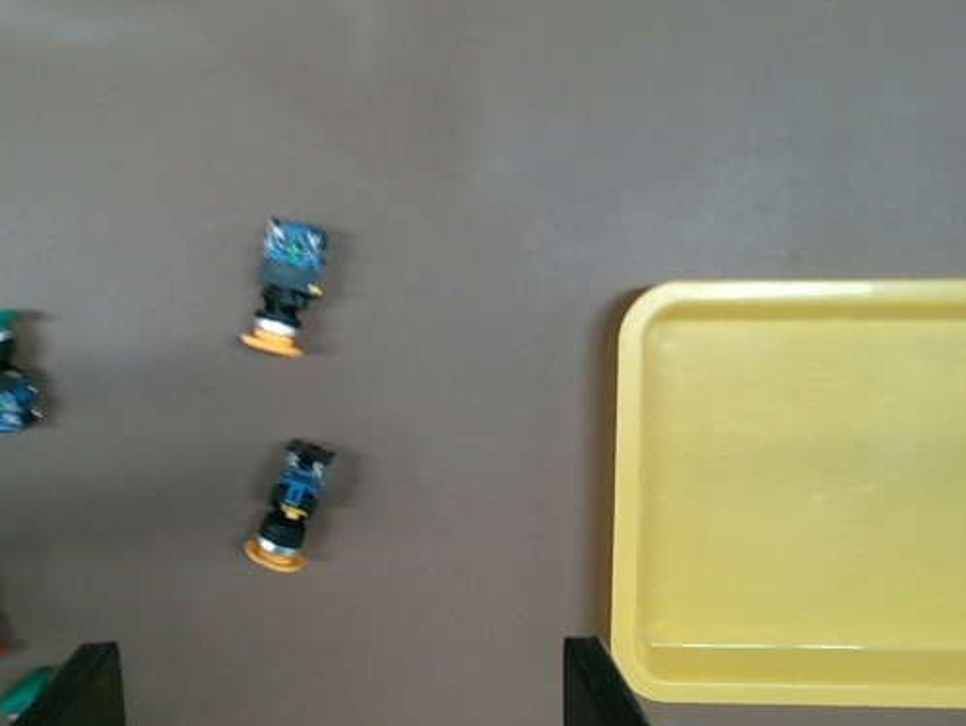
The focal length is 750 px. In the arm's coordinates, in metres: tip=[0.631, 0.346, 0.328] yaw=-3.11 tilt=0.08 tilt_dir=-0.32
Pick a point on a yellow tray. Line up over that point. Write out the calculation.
Yellow tray: pixel (811, 538)
Spot straight below the gripper: (411, 426)
Offset right in the picture ≈ 0.259 m
Offset up in the picture ≈ -0.074 m
Picture right, in the arm's axes = (cos(yaw), sin(yaw)) = (cos(-3.11), sin(-3.11)) = (-1.000, -0.032)
Picture up, in the arm's axes = (-sin(yaw), cos(yaw)) = (0.032, -1.000)
Move = offset right × picture right + offset up × picture up = 0.259 × (-1.000, -0.032) + (-0.074) × (0.032, -1.000) = (-0.261, 0.066) m
New position = tip + move = (0.631, 0.346) + (-0.261, 0.066) = (0.370, 0.412) m
Length of the move = √((-0.261)² + 0.066²) = 0.269 m
Already lined up (within 0.02 m)? 0.269 ≥ 0.02, so no
